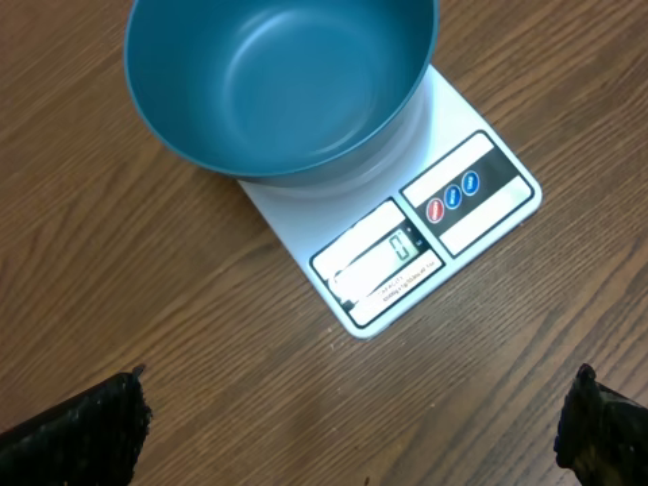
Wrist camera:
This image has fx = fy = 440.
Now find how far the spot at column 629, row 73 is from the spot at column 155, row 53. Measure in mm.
307mm
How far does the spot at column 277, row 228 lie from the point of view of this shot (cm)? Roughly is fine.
29cm
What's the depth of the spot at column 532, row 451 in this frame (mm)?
248mm
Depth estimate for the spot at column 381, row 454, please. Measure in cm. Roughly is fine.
27cm
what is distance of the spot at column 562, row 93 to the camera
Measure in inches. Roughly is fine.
11in
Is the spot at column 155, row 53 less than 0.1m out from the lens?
Nope
